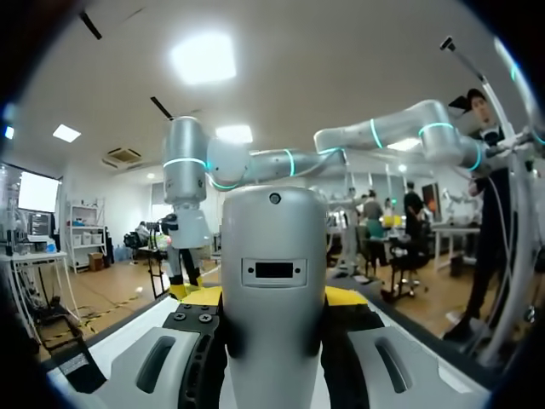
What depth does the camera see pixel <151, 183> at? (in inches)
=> 188.2 in, roughly.
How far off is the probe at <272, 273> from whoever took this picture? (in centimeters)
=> The probe at <272, 273> sits about 7.0 cm away.
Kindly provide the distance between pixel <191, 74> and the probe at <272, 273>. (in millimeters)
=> They're about 2128 mm apart.
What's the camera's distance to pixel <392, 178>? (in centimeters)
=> It's roughly 396.7 cm from the lens.
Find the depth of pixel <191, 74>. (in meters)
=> Depth: 1.333 m.
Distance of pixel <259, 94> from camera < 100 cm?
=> no
